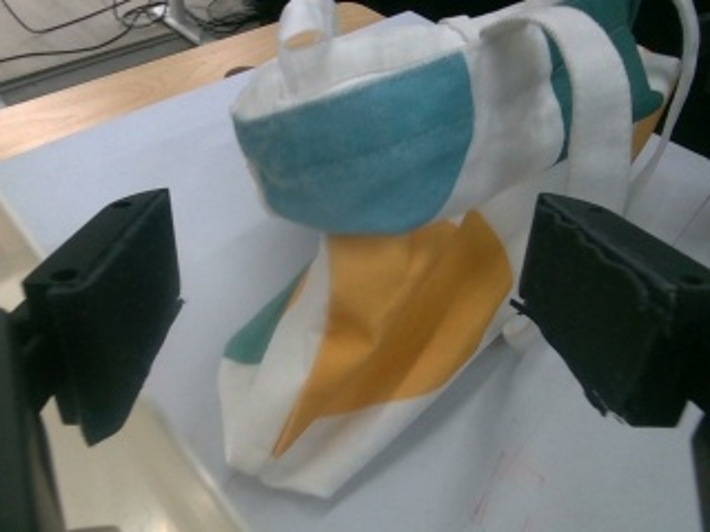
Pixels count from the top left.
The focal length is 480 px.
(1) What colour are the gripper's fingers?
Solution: Black
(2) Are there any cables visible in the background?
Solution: Yes, some dark cables are visible at the top left.
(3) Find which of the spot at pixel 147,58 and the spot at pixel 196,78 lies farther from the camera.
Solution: The spot at pixel 147,58.
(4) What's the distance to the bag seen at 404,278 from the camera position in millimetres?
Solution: 193 millimetres.
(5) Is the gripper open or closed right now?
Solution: The gripper is open, with a wide gap between its fingers.
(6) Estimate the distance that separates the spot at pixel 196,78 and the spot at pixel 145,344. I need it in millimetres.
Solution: 469 millimetres.
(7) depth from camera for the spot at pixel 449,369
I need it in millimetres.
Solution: 238 millimetres.
